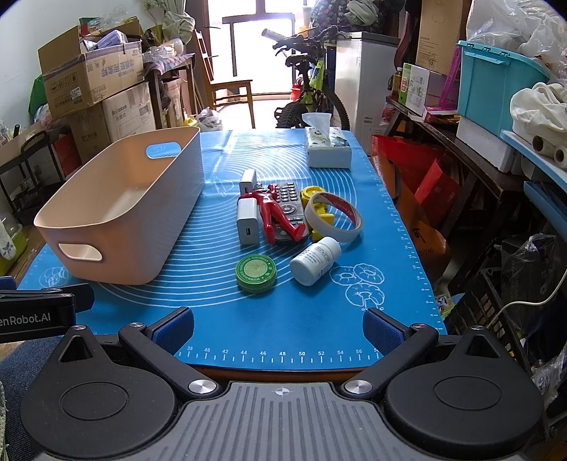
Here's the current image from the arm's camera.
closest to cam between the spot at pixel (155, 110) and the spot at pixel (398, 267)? The spot at pixel (398, 267).
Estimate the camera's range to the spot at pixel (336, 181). 49.4 centimetres.
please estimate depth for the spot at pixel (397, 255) 35.0 centimetres.
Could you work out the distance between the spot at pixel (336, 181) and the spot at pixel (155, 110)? 125.1 centimetres.
